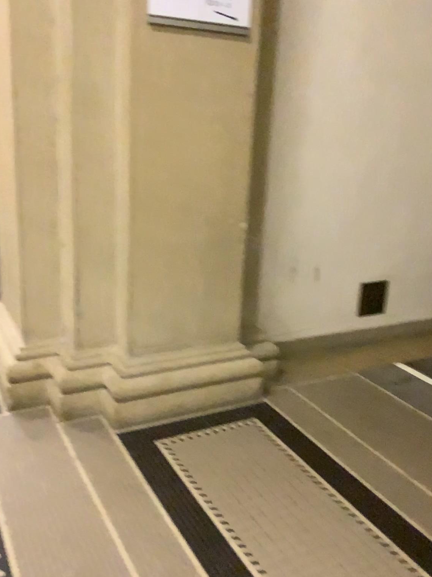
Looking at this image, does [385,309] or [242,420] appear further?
[385,309]

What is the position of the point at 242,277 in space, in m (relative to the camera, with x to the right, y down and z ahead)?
(0.12, -0.05, 2.69)

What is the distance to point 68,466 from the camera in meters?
2.26

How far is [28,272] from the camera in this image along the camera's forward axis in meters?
2.63

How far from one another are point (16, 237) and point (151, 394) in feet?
2.88

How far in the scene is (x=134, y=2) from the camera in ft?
7.41

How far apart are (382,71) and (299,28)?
1.77 ft

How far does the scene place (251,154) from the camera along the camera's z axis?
252 centimetres

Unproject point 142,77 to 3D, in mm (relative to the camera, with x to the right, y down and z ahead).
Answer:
(-280, -806, 2310)

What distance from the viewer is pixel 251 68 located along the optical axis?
240 centimetres

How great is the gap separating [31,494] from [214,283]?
3.59 feet

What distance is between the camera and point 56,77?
7.88ft

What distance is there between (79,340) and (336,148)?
158 centimetres

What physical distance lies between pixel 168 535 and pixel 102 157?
1.41 m

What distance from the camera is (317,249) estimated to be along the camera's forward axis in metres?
3.17

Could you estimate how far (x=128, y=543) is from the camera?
1886mm

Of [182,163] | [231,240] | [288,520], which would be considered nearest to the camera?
[288,520]

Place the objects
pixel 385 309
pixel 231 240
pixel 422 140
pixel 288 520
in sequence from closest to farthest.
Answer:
pixel 288 520, pixel 231 240, pixel 422 140, pixel 385 309

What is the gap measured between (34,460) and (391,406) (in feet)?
5.37

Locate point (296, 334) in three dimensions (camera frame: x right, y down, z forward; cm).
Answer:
(44, 25, 327)

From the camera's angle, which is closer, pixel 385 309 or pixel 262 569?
pixel 262 569

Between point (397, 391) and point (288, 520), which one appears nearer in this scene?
point (288, 520)

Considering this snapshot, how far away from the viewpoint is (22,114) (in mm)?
2427
